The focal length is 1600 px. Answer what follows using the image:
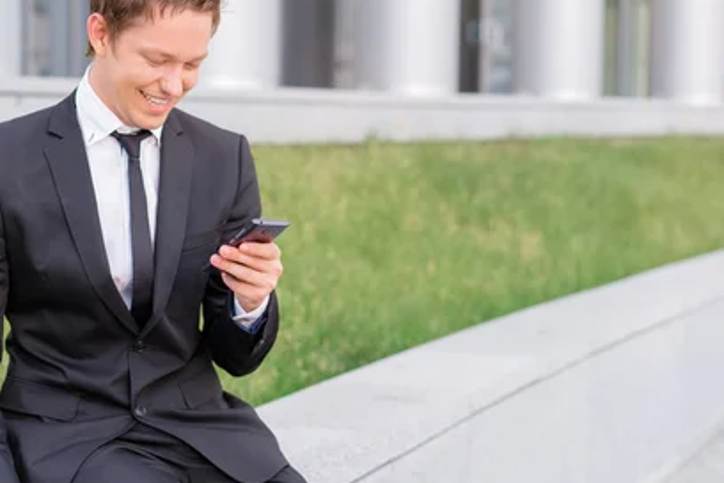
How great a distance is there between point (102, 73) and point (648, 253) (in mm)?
7803

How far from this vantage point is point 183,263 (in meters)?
3.03

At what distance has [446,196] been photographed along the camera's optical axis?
10502mm

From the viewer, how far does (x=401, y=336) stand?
689 centimetres

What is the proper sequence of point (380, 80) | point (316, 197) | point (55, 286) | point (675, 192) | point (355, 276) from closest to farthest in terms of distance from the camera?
point (55, 286) → point (355, 276) → point (316, 197) → point (675, 192) → point (380, 80)

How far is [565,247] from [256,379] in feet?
14.3

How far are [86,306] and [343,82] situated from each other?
68.2ft

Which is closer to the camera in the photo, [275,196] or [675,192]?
[275,196]

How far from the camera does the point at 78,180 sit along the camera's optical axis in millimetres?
2958

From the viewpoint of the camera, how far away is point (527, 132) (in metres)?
16.8

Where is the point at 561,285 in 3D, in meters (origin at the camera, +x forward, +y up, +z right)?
(8.75, -0.24, 1.09)

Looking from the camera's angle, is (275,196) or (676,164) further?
(676,164)

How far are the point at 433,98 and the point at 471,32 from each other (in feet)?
35.3

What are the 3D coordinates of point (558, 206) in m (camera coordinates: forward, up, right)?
(10.98, 0.24, 1.34)

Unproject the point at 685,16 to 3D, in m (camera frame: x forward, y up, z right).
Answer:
(22.67, 3.16, 4.56)

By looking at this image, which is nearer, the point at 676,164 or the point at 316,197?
the point at 316,197

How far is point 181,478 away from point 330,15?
21145mm

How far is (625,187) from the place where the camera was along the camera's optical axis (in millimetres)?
12440

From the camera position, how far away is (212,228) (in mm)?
3079

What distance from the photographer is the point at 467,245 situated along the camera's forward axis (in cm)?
903

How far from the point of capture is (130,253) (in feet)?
9.85

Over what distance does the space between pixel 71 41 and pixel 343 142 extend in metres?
5.96

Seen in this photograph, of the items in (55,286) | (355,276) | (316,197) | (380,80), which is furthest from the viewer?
(380,80)
